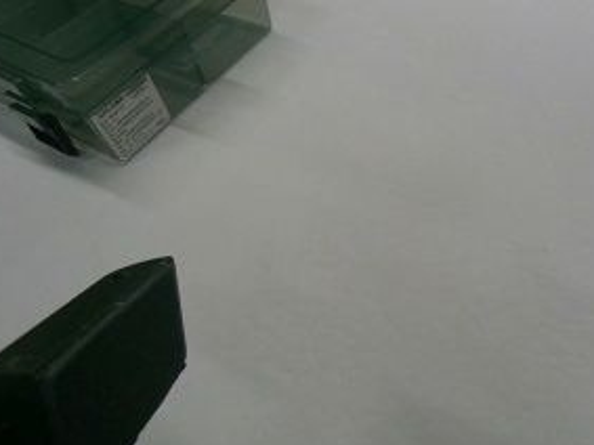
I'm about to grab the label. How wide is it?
approx. 24 millimeters
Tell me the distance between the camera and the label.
approx. 216 millimeters
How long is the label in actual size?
approx. 34 millimeters
